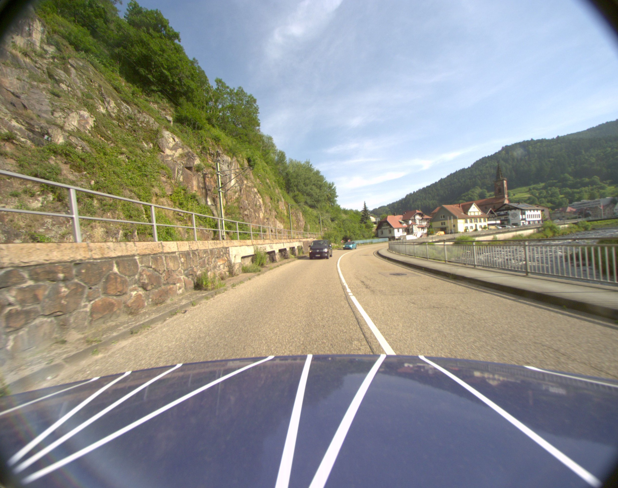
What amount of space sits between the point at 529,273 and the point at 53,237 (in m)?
18.2

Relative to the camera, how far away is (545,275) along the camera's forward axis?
6.54 metres

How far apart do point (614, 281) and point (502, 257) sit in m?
3.10

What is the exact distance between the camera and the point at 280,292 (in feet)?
25.1

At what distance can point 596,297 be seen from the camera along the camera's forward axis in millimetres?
5039

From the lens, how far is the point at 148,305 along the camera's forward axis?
520 cm

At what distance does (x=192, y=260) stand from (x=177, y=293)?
1.31 m

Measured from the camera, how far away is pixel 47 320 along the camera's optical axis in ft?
10.7

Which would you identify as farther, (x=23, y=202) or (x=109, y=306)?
(x=23, y=202)

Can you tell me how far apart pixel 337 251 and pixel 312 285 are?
3030 centimetres

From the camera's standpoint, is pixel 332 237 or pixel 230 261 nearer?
pixel 230 261

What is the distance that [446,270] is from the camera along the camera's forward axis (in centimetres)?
1056

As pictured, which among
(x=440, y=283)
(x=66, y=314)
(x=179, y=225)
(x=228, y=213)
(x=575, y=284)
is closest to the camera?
(x=66, y=314)

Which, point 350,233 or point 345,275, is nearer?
point 345,275

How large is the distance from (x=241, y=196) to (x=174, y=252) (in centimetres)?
2499

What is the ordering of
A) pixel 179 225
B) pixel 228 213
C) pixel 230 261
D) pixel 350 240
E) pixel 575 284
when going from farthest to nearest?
1. pixel 350 240
2. pixel 228 213
3. pixel 179 225
4. pixel 230 261
5. pixel 575 284

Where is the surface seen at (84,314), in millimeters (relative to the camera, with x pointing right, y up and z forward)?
(-3959, -1198, 3806)

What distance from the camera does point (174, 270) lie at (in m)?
6.39

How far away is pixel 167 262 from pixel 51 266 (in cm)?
272

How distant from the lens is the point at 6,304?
2851 mm

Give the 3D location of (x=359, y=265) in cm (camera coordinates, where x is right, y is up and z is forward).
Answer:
(379, -143, 1651)

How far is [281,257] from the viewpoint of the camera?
2168cm

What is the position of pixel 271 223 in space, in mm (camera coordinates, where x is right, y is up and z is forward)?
(-6531, 3764, 36362)
